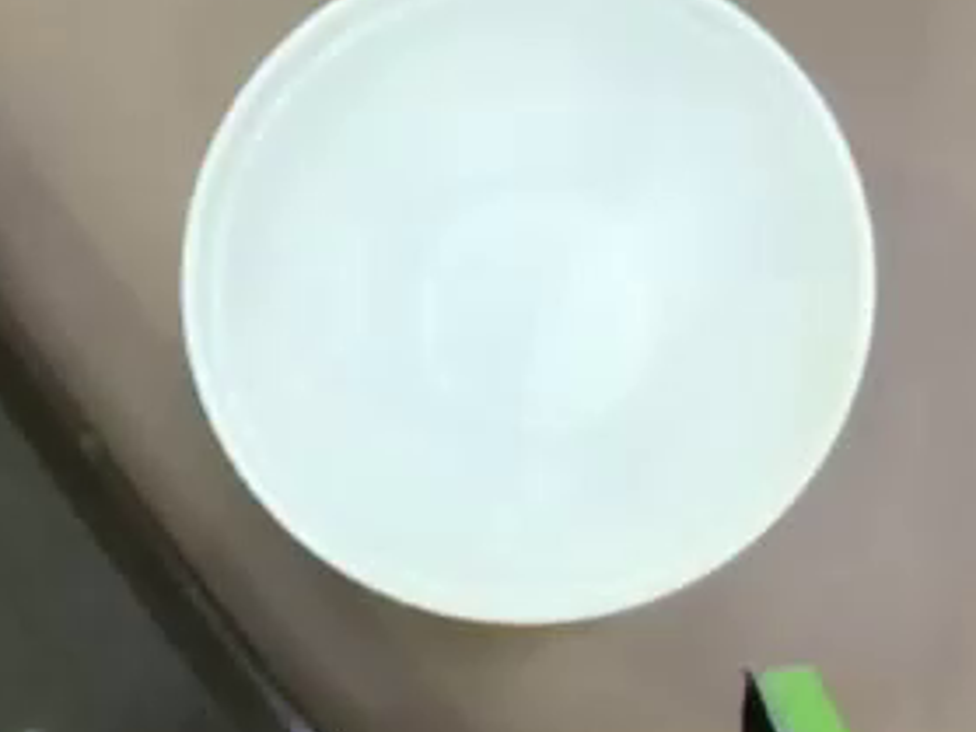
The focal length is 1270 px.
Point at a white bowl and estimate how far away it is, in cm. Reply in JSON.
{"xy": [529, 243], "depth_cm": 23.2}
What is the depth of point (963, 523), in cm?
22.3
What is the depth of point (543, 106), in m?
0.215
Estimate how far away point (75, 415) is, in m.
0.228
